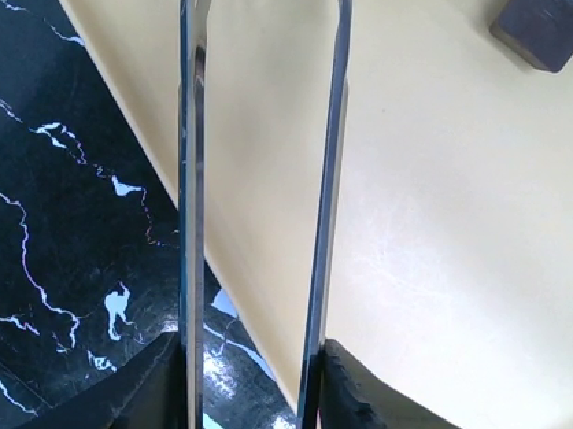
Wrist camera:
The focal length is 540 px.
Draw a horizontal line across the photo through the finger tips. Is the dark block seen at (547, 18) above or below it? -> above
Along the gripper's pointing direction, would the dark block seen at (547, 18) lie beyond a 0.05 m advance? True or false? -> true
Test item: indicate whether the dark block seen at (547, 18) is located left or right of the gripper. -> right
